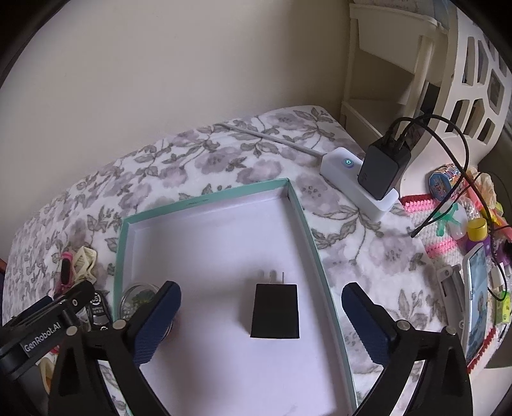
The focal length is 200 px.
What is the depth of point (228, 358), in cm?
16.2
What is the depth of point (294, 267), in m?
0.206
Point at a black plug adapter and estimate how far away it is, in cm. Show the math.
Position in the image: (275, 312)
Edge pixels: (253, 305), (298, 305)
Size in pixels = 298 - 253 = 45 px
Physical size ≈ 3.9 cm
Depth = focal length × physical size / size in pixels = 200 × 3.9 / 45 = 17.3 cm
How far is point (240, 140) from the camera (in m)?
0.330
